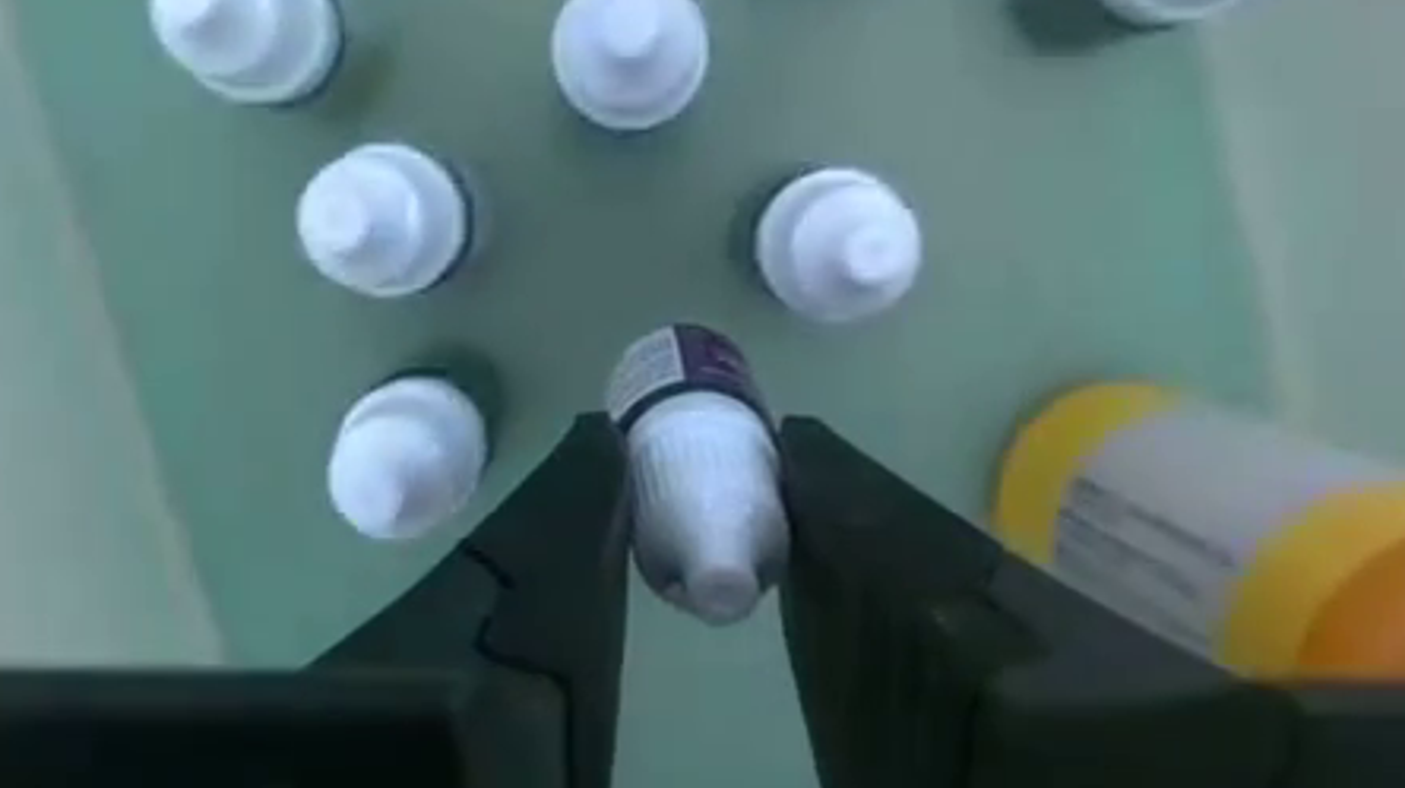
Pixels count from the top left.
1. I'm curious how wide the white cap near (x=412, y=450) is. Use centimetres. Roughly is fine. Answer in a sentence.
The white cap near (x=412, y=450) is roughly 2 cm across.
2. Between the white cap near (x=412, y=450) and the orange bottle near (x=1311, y=549), what's the distance, in centimetres? Roughly is fine. Answer in a sentence.
A string stretched from the white cap near (x=412, y=450) to the orange bottle near (x=1311, y=549) would measure 10 cm.
3. How far from the camera would you say the white cap near (x=412, y=450) is, in centimetres? Roughly is fine. Answer in a sentence.
From where the picture was taken, the white cap near (x=412, y=450) is about 13 cm away.
4. In this picture, how far from the camera is the standing bottles near (x=631, y=45), in centimetres? Roughly is fine. Answer in a sentence.
The picture puts the standing bottles near (x=631, y=45) at a depth of 13 cm.
